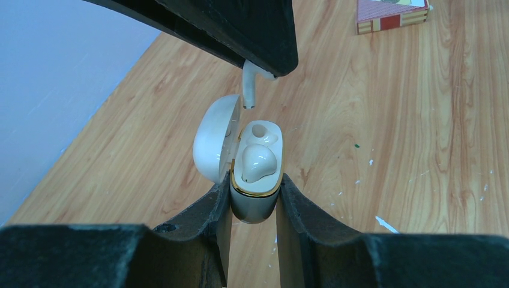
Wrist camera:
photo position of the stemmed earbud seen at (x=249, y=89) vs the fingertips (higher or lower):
higher
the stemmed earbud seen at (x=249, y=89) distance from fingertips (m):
0.050
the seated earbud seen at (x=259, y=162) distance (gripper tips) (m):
0.045
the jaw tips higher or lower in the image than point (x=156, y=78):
lower
